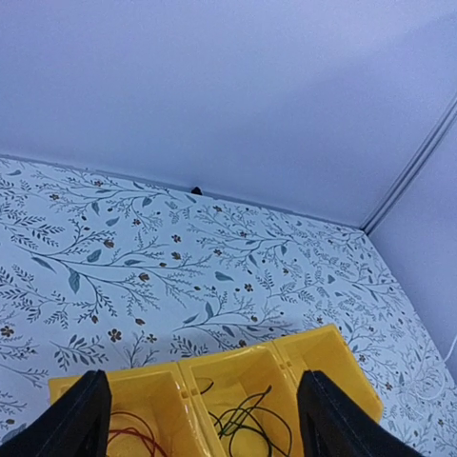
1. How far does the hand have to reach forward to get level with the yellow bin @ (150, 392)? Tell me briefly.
Looking down the gripper's axis, the fingertips are behind the yellow bin @ (150, 392) by 4.9 in.
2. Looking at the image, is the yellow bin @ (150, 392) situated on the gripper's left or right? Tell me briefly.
To bring the tool in line with the yellow bin @ (150, 392), nudge it left.
